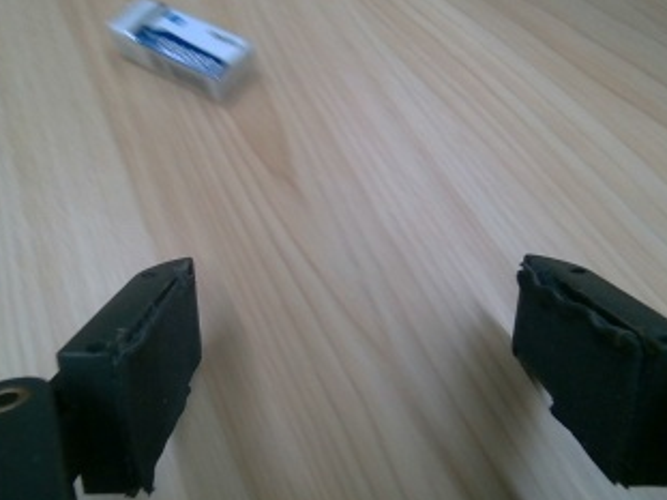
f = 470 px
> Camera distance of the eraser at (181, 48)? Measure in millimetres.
138 mm
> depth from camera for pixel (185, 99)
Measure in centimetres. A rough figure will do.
14 cm
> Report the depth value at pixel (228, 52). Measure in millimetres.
139 mm
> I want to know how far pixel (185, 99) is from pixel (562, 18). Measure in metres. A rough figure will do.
0.13 m
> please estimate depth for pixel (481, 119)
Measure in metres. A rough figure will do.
0.14 m
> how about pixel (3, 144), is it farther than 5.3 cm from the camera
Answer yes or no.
Yes
